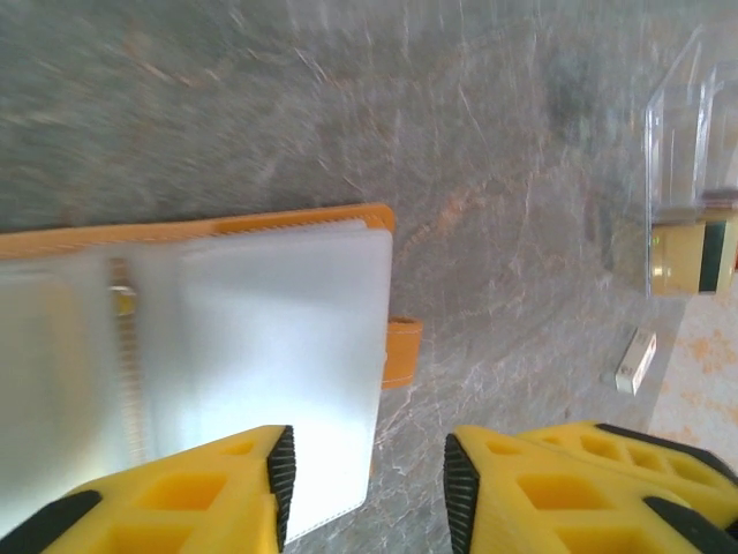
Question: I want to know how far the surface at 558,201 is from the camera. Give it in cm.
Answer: 23.7 centimetres

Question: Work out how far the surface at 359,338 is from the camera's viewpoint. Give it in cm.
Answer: 13.0 centimetres

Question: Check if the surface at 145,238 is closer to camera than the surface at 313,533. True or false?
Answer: true

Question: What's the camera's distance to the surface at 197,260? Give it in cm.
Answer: 9.6 centimetres

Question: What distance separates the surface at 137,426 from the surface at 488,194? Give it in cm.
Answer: 15.1 centimetres

